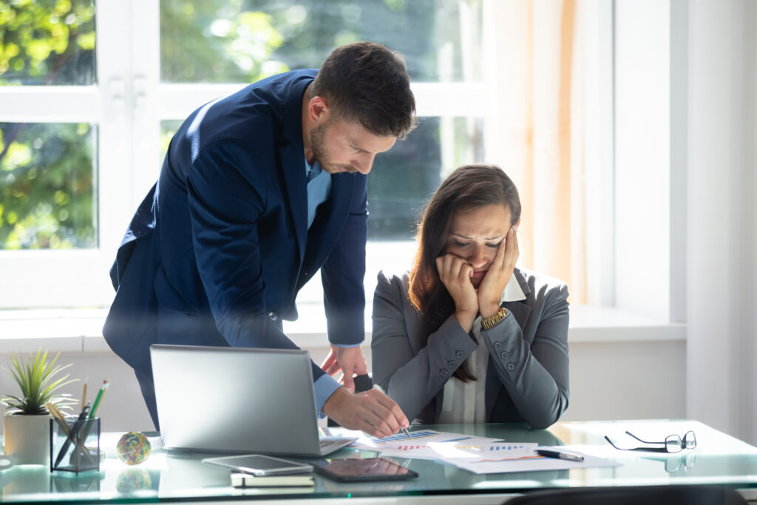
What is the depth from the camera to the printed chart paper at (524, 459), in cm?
431.6
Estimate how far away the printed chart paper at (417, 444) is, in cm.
452.5
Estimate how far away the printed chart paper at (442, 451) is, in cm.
445.4
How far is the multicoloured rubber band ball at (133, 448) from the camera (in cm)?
435.2
